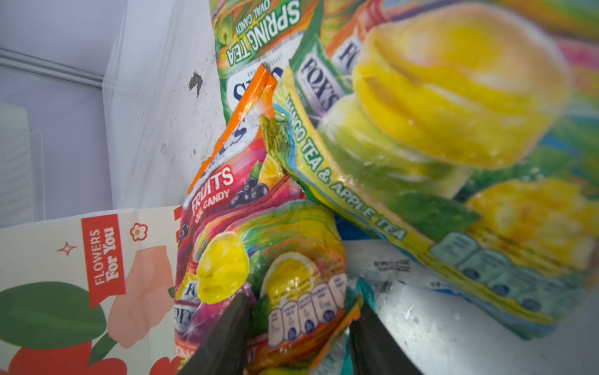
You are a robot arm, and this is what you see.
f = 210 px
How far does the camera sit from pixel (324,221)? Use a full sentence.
Pixel (324,221) is at a depth of 3.7in.
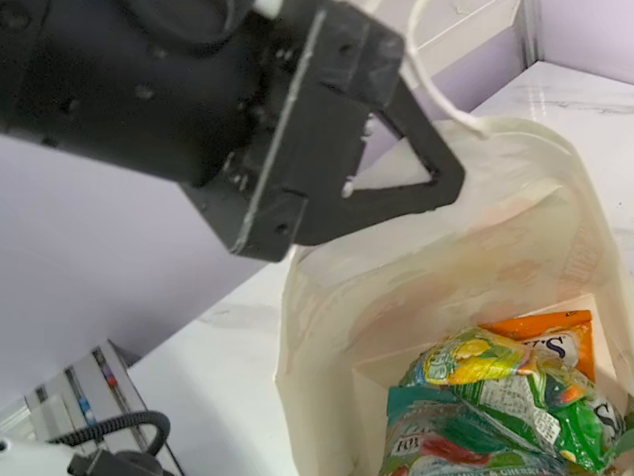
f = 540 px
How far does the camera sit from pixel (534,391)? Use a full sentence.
Pixel (534,391) is at a depth of 11.2in.
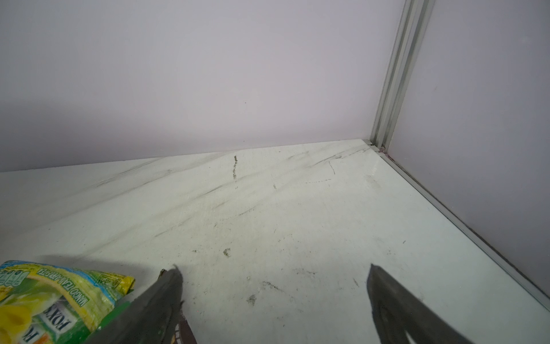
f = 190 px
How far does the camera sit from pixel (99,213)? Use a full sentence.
Pixel (99,213) is at a depth of 10.6in.
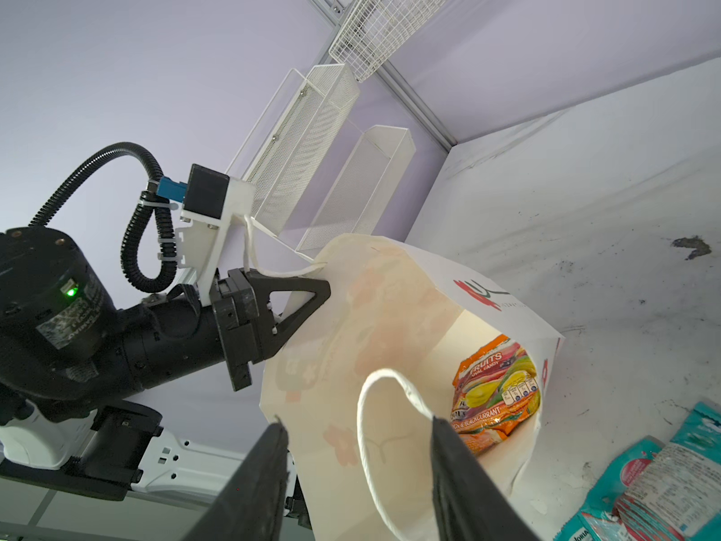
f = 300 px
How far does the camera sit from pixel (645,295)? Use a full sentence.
Pixel (645,295) is at a depth of 13.7in.
